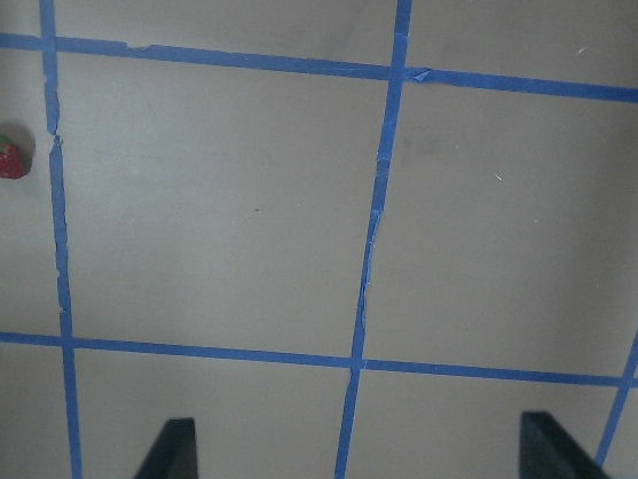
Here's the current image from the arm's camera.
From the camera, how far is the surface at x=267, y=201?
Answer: About 40.3 cm
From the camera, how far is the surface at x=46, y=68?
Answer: About 36.8 cm
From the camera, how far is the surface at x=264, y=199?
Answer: About 40.3 cm
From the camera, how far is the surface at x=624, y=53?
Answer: About 37.1 cm
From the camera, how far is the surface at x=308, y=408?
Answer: About 46.7 cm
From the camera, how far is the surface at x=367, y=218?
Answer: About 40.9 cm
